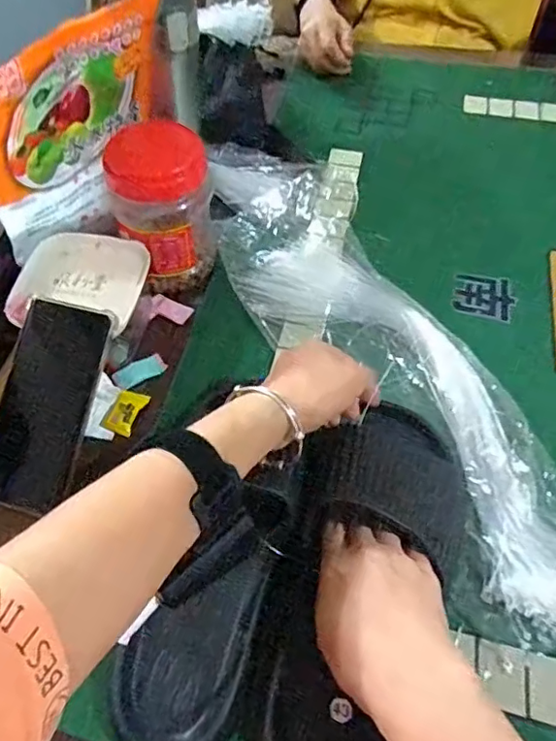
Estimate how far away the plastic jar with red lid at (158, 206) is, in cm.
52.4
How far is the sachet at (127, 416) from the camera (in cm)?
48.1
